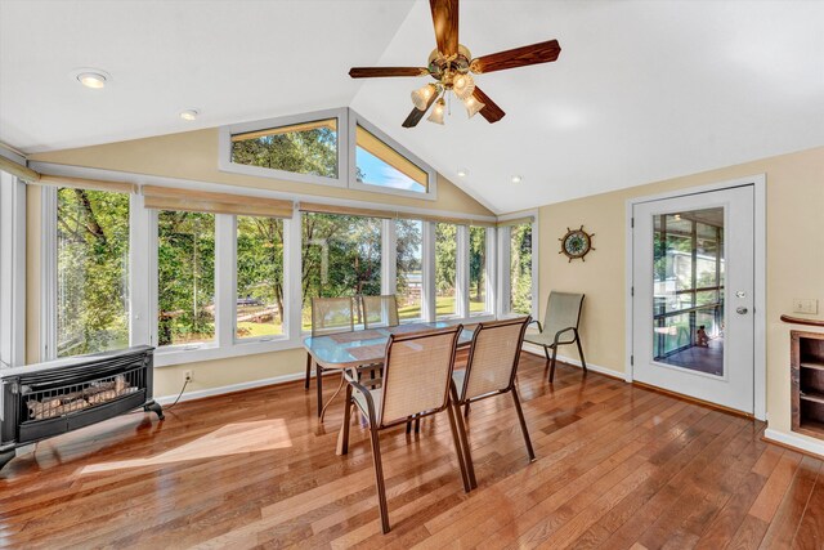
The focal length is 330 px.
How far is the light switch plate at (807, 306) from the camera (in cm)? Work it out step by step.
Opposite edges: (793, 306), (819, 306)
Physical span ≈ 19.4 cm
Span in pixels = 819 − 793 = 26 px
Depth = focal length × physical span / span in pixels = 330 × 19.4 / 26 = 246.2 cm
